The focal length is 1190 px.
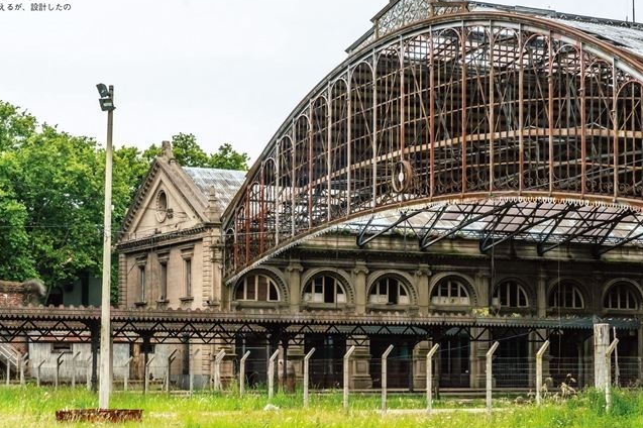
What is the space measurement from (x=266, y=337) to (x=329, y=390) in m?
8.68

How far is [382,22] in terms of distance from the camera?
58.0 metres

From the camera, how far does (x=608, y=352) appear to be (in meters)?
28.4

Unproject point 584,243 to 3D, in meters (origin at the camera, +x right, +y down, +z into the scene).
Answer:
(15.10, 1.70, 67.72)

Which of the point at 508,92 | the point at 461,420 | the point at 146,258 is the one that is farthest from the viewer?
the point at 146,258

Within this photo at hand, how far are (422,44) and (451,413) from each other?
905 inches

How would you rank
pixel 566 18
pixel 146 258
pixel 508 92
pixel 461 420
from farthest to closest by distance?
pixel 146 258 > pixel 566 18 > pixel 508 92 > pixel 461 420

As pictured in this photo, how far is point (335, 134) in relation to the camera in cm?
5779

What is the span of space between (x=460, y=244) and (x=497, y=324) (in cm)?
1431

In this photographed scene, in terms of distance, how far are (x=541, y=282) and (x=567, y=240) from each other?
2968 mm

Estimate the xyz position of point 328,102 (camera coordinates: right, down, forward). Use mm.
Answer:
(345, -5365, 57539)

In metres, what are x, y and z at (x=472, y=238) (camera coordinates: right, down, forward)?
(8.40, 1.37, 65.92)

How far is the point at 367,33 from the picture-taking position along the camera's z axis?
2412 inches

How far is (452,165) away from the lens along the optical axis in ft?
168

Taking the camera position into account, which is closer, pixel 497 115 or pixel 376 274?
pixel 497 115

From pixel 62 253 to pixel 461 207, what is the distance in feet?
80.5

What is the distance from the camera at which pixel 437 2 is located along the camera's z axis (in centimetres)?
5338

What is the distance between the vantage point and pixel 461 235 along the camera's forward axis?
65.2m

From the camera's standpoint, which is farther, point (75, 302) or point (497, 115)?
point (75, 302)

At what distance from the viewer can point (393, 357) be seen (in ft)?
206

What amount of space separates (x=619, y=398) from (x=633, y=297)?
42941 millimetres

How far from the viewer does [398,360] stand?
63.4 metres

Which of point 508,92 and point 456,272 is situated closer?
point 508,92
